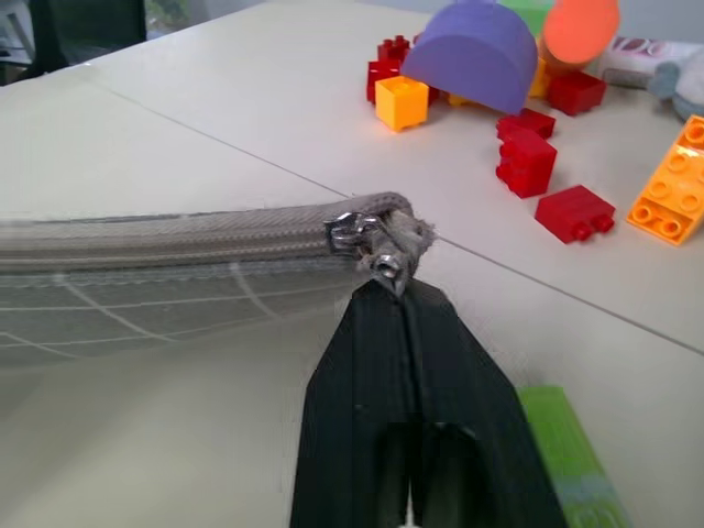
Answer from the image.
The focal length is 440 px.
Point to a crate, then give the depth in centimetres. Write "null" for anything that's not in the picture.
null

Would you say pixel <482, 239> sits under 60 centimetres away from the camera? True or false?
true

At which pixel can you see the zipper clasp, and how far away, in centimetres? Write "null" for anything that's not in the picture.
<374, 248>, 8 centimetres

